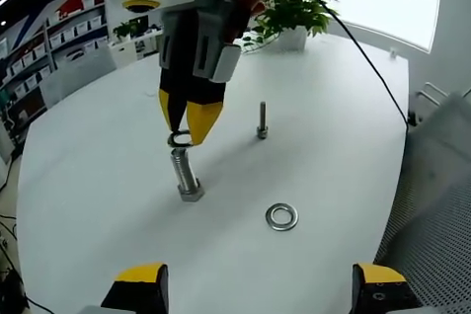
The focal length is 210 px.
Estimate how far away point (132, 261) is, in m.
0.187
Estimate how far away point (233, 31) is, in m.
0.126
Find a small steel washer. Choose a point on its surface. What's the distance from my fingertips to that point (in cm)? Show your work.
Where the fingertips would meet: at (258, 274), depth ≈ 11.6 cm
Small steel washer: at (280, 226), depth ≈ 22.3 cm
Forward = object depth - fingertip depth = 22.3 - 11.6 = 10.7 cm
Right of the fingertips ≈ 2.7 cm
Down from the fingertips ≈ -0.4 cm
Straight-line distance = sqrt(forward^2 + right^2 + down^2) = sqrt(10.7^2 + 2.7^2 + (-0.4)^2) = 11.0 cm
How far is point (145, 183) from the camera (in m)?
0.267
